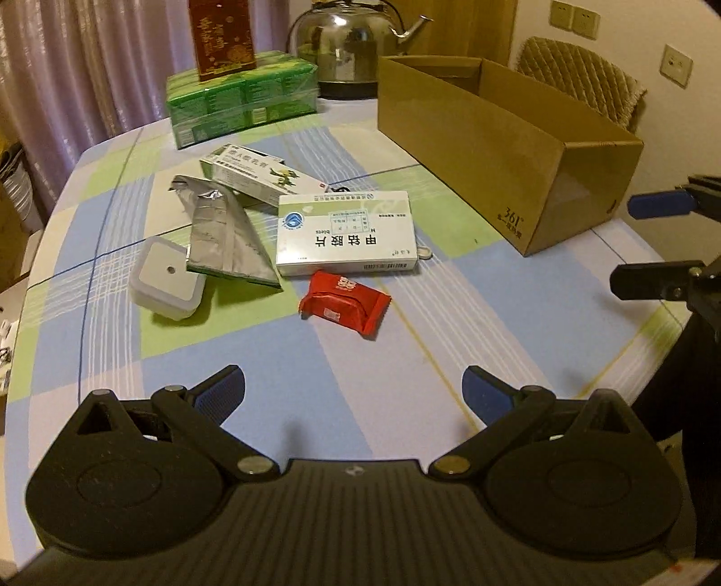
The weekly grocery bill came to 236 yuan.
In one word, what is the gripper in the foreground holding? Nothing
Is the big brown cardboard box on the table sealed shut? No, its top is open.
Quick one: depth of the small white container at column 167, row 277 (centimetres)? 24.0
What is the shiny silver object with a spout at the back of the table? It is a metal kettle.
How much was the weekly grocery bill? 236 yuan
